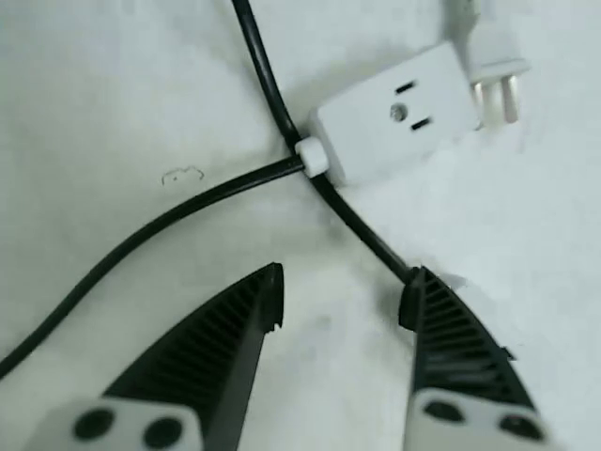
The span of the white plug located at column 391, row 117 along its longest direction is 5.7 cm.
